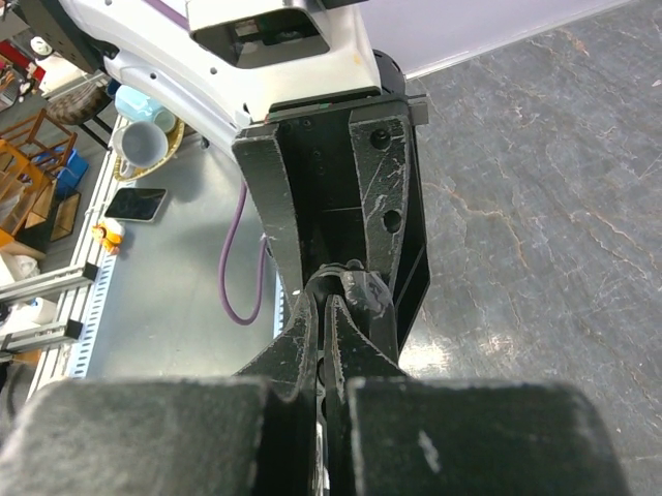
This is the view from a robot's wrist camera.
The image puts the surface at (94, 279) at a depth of 72.6 centimeters.
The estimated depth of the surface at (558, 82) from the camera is 53.0 centimeters.
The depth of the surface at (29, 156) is 238.9 centimeters.
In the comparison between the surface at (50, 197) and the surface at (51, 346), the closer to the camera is the surface at (51, 346).
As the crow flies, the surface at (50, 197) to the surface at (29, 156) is 29.0 centimeters.
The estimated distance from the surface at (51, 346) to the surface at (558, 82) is 88.9 centimeters.
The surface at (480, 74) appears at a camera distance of 58.8 centimeters.
